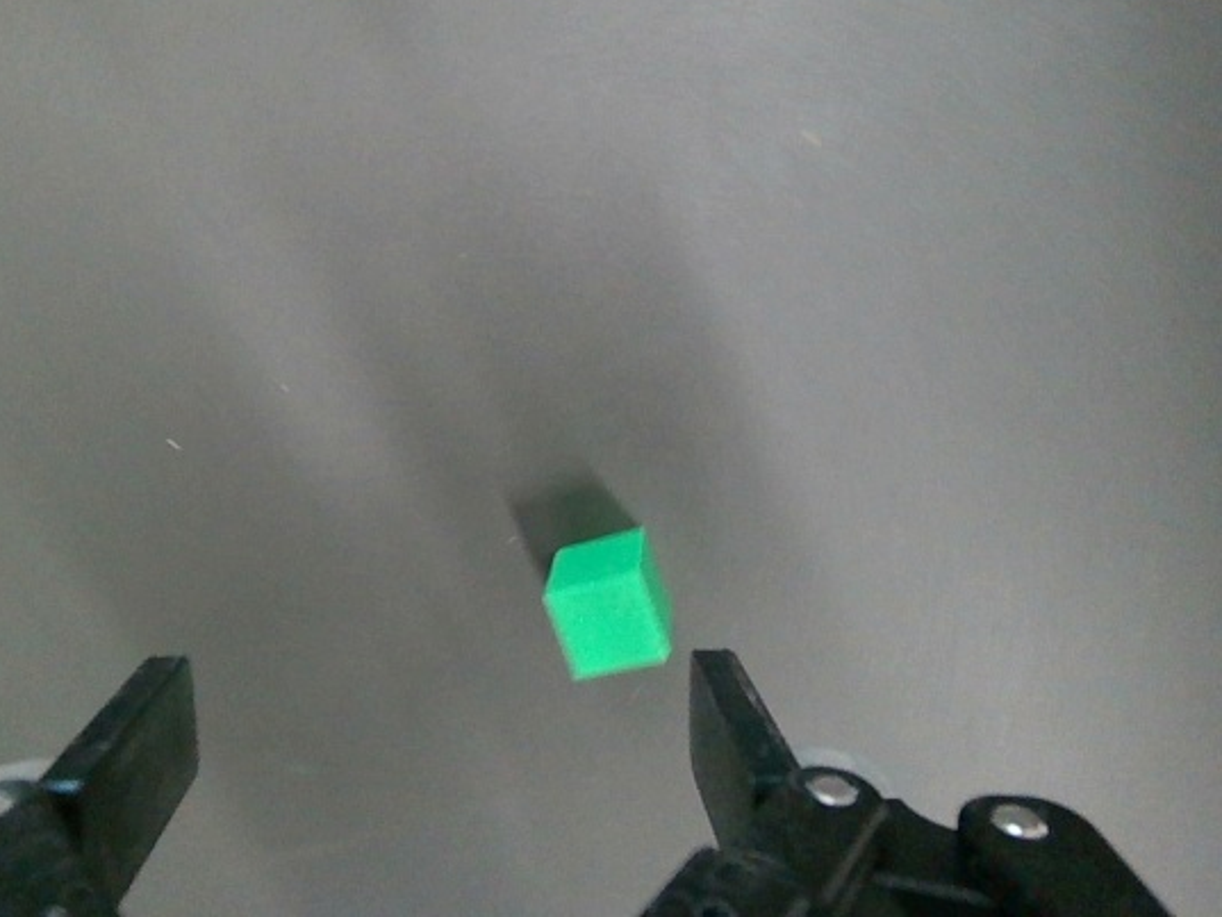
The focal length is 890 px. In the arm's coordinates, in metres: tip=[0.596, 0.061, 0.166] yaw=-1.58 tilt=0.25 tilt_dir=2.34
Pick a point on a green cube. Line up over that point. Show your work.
Green cube: pixel (608, 599)
Where the gripper would land: (557, 426)
Gap right in the picture ≈ 0.022 m
Gap up in the picture ≈ -0.051 m
Picture right, in the arm's axes = (cos(yaw), sin(yaw)) = (cos(-1.58), sin(-1.58)) = (-0.009, -1.000)
Picture up, in the arm's axes = (-sin(yaw), cos(yaw)) = (1.000, -0.009)
Move = gap right × picture right + gap up × picture up = 0.022 × (-0.009, -1.000) + (-0.051) × (1.000, -0.009) = (-0.051, -0.022) m
Goal = tip + move = (0.596, 0.061) + (-0.051, -0.022) = (0.545, 0.039) m
Length of the move = √((-0.051)² + (-0.022)²) = 0.056 m
Already lined up (within 0.02 m)? 0.056 ≥ 0.02, so no
